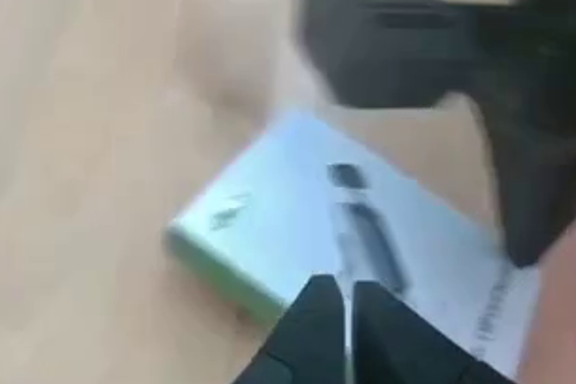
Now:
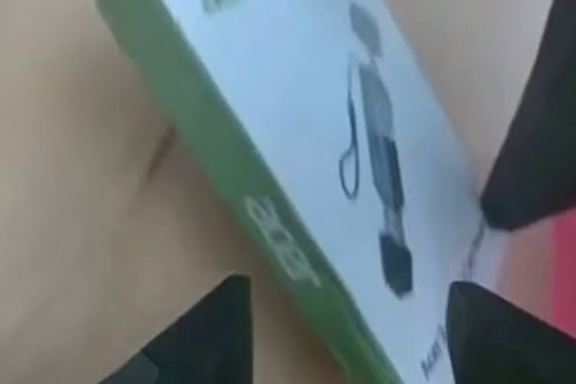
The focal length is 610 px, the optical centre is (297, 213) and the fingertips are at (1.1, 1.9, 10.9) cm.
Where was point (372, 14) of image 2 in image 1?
[356, 164]
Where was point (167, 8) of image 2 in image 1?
[196, 236]
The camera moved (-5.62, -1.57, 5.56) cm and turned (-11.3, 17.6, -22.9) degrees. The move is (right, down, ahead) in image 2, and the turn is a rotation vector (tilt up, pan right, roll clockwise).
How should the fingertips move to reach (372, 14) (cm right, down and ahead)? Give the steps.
Same point in image 1: (356, 164)
Lens distortion: small
Without the rotation = (356, 164) rotated by (11.3, -17.6, 22.9) degrees = (210, 30)
Shift in x = 210 - 372 = -162 px
Pixels from centre = 210 - 297 = -87 px
Depth = (focal length * move right - pixels from centre * move ahead) / shift = (610 * (-5.62) - (-87) * 5.56) / (-162) = (-3428.2 - (-483.72)) / (-162) = -2944.48 / (-162) = 18.2 cm
Right of the camera = (x - centre x) * depth / focal length = (372 - 297) * 18.2 / 610 = 2.2 cm
Down from the camera = (y - centre y) * depth / focal length = (14 - 213) * 18.2 / 610 = -5.9 cm
From the fingertips = (right, down, depth) - fingertips = (2.2, -5.9, 18.2) - (1.1, 1.9, 10.9) = (1.1, -7.8, 7.3) cm
If I closed now, would that point be between the fingertips? no
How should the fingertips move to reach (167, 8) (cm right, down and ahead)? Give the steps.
Same point in image 1: (196, 236)
Lens distortion: small
Without the rotation = (196, 236) rotated by (11.3, -17.6, 22.9) degrees = (11, 26)
Shift in x = 11 - 167 = -156 px
Pixels from centre = 11 - 297 = -286 px
Depth = (focal length * move right - pixels from centre * move ahead) / shift = (610 * (-5.62) - (-286) * 5.56) / (-156) = (-3428.2 - (-1590.16)) / (-156) = -1838.04 / (-156) = 11.8 cm
Right of the camera = (x - centre x) * depth / focal length = (167 - 297) * 11.8 / 610 = -2.5 cm
Down from the camera = (y - centre y) * depth / focal length = (8 - 213) * 11.8 / 610 = -4.0 cm
From the fingertips = (right, down, depth) - fingertips = (-2.5, -4.0, 11.8) - (1.1, 1.9, 10.9) = (-3.6, -5.9, 0.9) cm
If I closed now, would that point be between the fingertips? no
